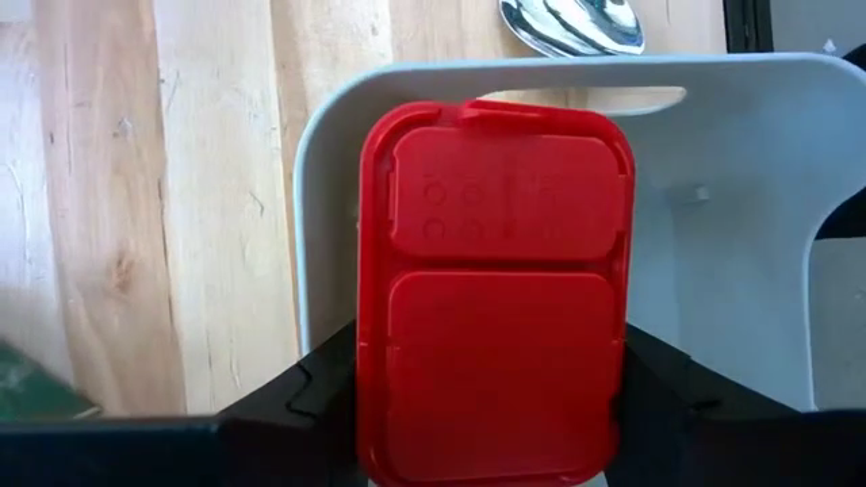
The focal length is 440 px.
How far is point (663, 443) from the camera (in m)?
0.06
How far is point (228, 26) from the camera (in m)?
0.17
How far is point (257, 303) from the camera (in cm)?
16.8
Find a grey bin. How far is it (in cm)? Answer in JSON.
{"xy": [758, 244], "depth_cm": 14.3}
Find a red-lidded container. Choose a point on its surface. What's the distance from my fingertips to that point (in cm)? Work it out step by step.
Where the fingertips would meet: pixel (477, 324), depth ≈ 11.0 cm
Red-lidded container: pixel (494, 290), depth ≈ 7.1 cm
Ahead = object depth - fingertip depth = 7.1 - 11.0 = -3.9 cm
Right of the fingertips ≈ -0.1 cm
Down from the fingertips ≈ -1.2 cm
Straight-line distance = sqrt(ahead^2 + right^2 + down^2) = sqrt((-3.9)^2 + (-0.1)^2 + (-1.2)^2) = 4.1 cm
